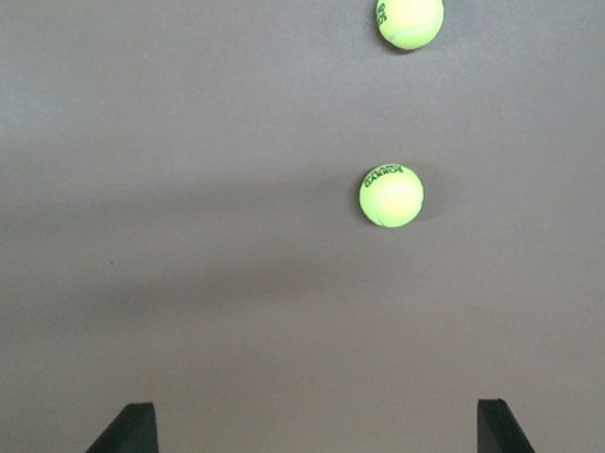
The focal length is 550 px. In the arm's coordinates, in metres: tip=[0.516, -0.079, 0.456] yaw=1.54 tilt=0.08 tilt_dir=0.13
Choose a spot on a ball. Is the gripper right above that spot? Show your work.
Ball: pixel (411, 6)
Spot straight below the gripper: (335, 185)
Offset right in the picture ≈ 0.077 m
Offset up in the picture ≈ 0.183 m
Picture right, in the arm's axes = (cos(yaw), sin(yaw)) = (cos(1.54), sin(1.54)) = (0.031, 1.000)
Picture up, in the arm's axes = (-sin(yaw), cos(yaw)) = (-1.000, 0.031)
Move = offset right × picture right + offset up × picture up = 0.077 × (0.031, 1.000) + 0.183 × (-1.000, 0.031) = (-0.181, 0.083) m
Goal = tip + move = (0.516, -0.079) + (-0.181, 0.083) = (0.335, 0.004) m
Distance to move = √((-0.181)² + 0.083²) = 0.199 m
Lined up (within 0.02 m)? 0.199 ≥ 0.02, so no
